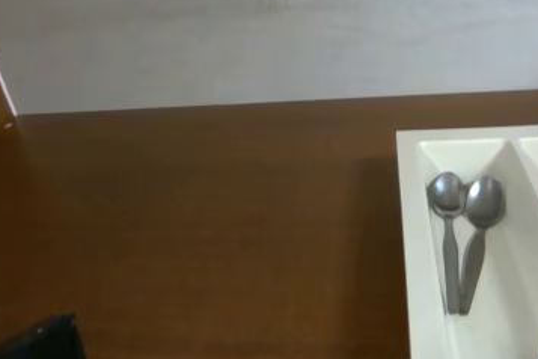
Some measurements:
Q: How far apart sideways are the gripper tips and the spoon at (484, 195), and in what direction, in m? Format: JSON Positive means right.
A: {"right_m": 0.134}
Q: How far forward until the jaws are level with the spoon at (484, 195), in m? Format: JSON
A: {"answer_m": 0.270}
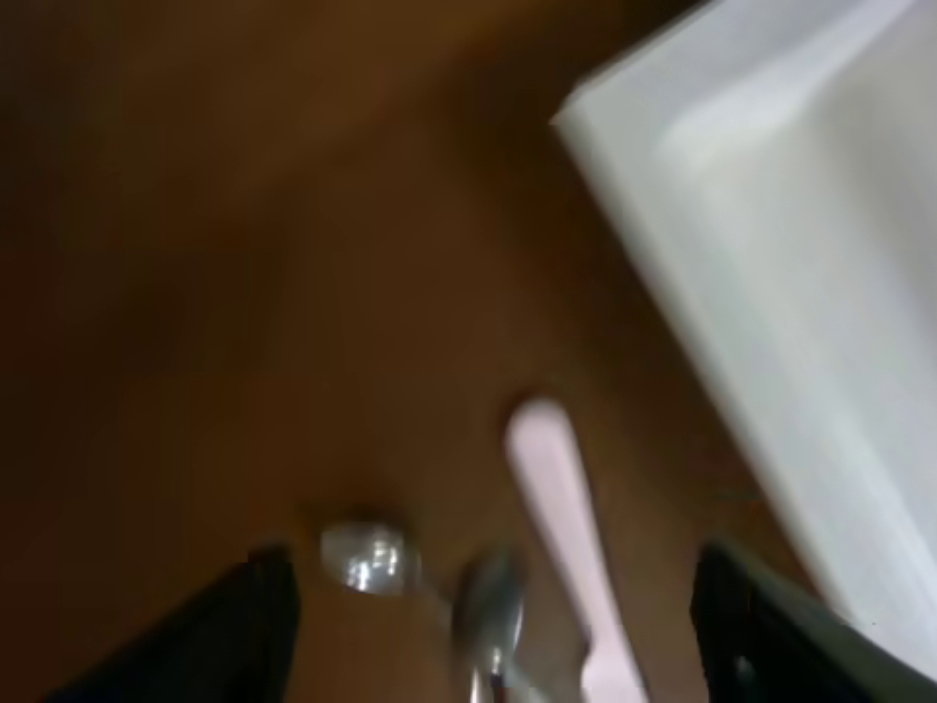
Q: How far apart sideways are the gripper tips and the white utensil, and in what direction, in m? Format: JSON Use signs: + is right.
A: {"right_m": 0.017}
Q: How far forward until the jaws are level with the white utensil, in m? Format: JSON
A: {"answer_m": 0.124}
